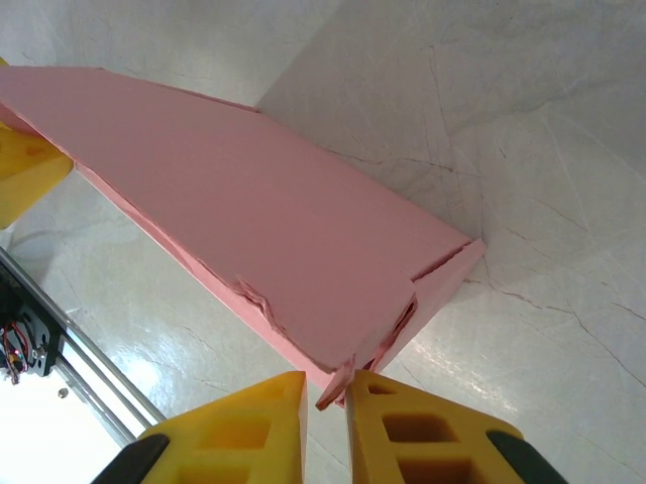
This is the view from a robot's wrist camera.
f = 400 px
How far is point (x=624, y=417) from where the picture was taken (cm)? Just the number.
16.7

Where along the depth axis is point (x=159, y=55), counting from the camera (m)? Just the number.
0.274

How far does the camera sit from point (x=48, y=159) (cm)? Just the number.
14.5

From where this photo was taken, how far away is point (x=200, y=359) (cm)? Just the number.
29.8

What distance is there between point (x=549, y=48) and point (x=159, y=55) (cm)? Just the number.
24.0

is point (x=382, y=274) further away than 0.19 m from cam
No

